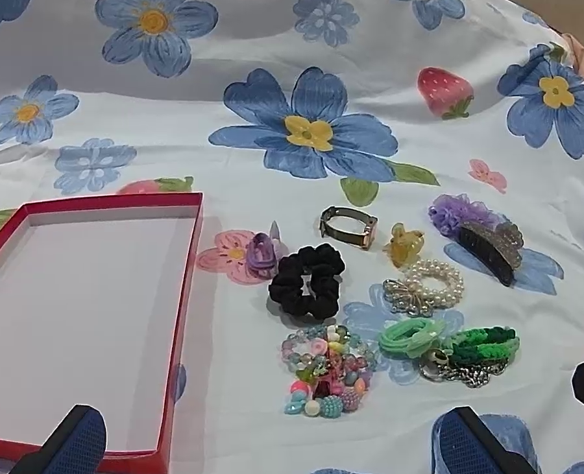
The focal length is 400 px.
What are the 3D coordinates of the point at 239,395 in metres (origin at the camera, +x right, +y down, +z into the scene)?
(-0.033, 0.098, 0.234)

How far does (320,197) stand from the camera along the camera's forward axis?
45.5cm

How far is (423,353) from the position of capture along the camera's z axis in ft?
0.911

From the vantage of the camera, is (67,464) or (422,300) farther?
(422,300)

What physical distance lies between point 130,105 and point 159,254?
304mm

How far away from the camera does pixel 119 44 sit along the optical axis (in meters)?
0.502

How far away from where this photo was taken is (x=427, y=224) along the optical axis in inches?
18.17

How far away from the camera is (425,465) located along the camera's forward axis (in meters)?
0.189

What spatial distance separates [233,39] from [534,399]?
23.56 inches

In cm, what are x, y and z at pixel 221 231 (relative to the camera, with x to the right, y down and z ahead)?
(-6.9, -0.6, 39.2)

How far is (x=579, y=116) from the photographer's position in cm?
61.7

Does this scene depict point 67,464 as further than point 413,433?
No

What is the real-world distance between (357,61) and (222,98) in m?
0.236

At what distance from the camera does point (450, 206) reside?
18.13 inches

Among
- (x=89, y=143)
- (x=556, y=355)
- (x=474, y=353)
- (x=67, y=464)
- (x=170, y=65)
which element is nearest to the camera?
(x=67, y=464)

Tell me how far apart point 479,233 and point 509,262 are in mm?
54

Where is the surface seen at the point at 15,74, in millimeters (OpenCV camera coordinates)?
(-413, -269, 473)

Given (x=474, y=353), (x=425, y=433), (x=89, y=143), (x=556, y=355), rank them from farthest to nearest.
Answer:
1. (x=89, y=143)
2. (x=556, y=355)
3. (x=474, y=353)
4. (x=425, y=433)

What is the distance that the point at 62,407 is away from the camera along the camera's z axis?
207mm

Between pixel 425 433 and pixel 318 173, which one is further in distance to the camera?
pixel 318 173

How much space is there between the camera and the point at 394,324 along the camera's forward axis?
0.302m

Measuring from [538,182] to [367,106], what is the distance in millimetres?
336

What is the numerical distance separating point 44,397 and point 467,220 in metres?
0.451
